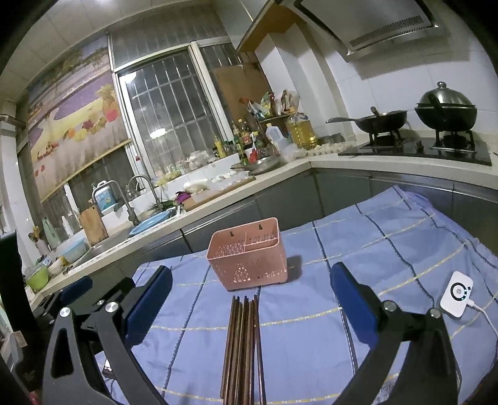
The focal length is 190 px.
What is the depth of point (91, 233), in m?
1.05
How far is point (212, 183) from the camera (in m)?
1.09
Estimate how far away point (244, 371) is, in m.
0.23
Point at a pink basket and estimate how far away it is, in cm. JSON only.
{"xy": [246, 256], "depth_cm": 38.1}
